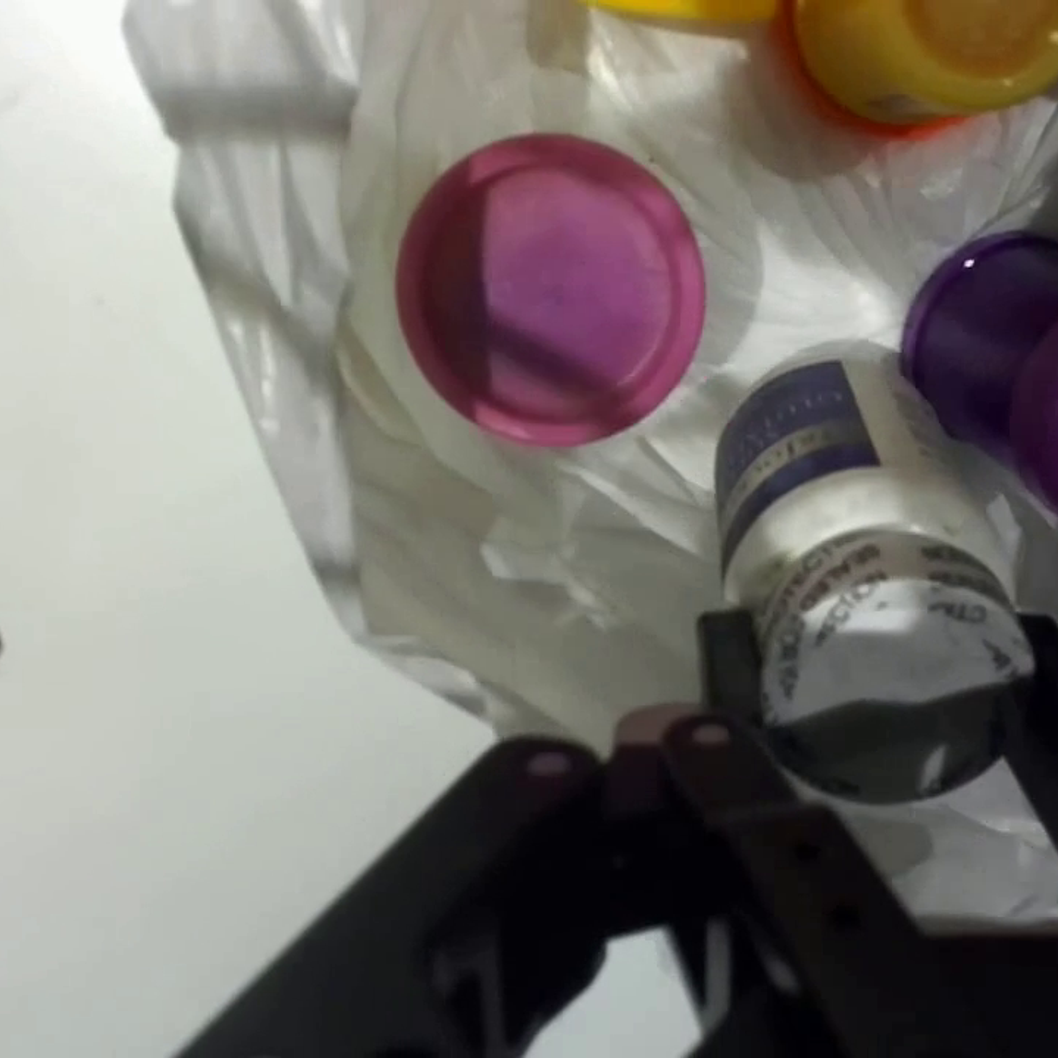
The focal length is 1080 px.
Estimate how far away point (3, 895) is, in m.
0.29
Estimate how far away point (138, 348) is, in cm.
23.4
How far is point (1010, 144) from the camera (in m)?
0.22
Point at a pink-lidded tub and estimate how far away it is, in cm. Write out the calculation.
Position in the image: (551, 290)
Edge pixels: (551, 134), (551, 447)
Span in the image = 447 − 134 = 313 px
Physical span ≈ 5.1 cm
Distance from the camera = focal length × physical span / span in the image = 1080 × 5.1 / 313 = 17.6 cm
